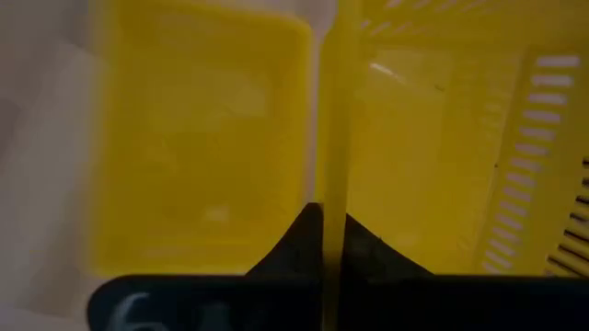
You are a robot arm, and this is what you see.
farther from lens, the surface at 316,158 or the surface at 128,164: the surface at 316,158
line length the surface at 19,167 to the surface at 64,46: 8.3 centimetres
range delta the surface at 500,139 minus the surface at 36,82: 3.0 centimetres
